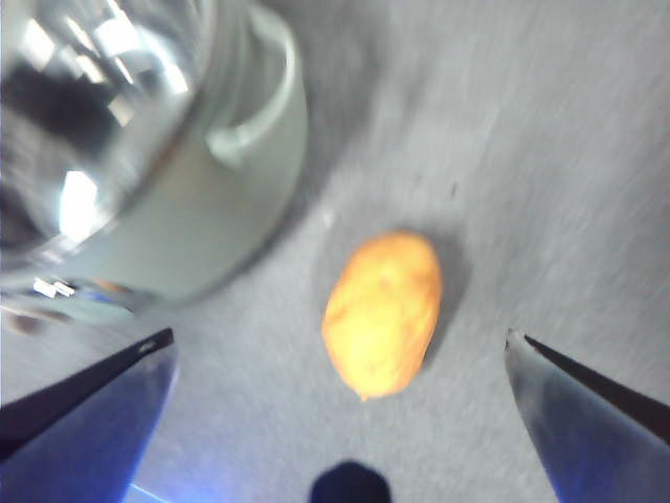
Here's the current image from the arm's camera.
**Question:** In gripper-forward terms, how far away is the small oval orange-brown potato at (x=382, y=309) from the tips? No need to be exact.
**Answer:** Roughly 10 cm

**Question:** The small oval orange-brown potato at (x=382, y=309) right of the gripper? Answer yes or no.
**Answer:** Yes

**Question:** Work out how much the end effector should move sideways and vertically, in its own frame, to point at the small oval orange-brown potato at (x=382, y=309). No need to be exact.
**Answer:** 2 cm to the right, then 5 cm down

